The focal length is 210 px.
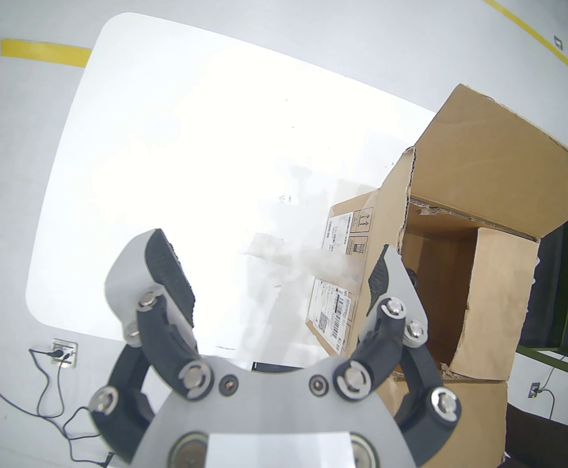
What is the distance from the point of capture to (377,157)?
43.2 centimetres

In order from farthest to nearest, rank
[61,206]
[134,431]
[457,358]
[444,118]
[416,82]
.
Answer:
[416,82]
[61,206]
[457,358]
[444,118]
[134,431]

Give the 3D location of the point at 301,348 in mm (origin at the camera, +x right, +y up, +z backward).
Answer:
(51, -221, -411)

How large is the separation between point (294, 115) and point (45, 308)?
57.2 cm

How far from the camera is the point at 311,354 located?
0.413 m

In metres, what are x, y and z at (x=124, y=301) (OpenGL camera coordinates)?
(-0.059, -0.025, -0.079)

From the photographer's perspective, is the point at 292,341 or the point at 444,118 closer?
the point at 444,118

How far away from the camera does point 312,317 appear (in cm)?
38.5

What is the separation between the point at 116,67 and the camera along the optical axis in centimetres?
35.3

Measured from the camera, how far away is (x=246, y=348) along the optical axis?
394mm

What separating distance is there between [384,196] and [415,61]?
48.1cm

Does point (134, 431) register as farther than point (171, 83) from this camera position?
No

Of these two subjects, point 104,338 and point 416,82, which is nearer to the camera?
point 104,338

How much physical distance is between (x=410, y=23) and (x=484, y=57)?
24.4cm

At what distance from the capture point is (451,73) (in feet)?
1.541

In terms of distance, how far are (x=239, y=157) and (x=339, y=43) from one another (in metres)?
0.332

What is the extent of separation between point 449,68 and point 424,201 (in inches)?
18.66

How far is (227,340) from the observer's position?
38.9 centimetres

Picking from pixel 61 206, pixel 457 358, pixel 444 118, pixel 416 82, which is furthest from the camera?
pixel 416 82

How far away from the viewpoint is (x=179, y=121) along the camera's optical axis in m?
0.372

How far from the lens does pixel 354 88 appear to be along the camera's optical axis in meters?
0.425

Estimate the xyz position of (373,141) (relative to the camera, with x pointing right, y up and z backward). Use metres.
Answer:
(0.203, 0.196, -0.431)

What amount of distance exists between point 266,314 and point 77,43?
62.6 centimetres
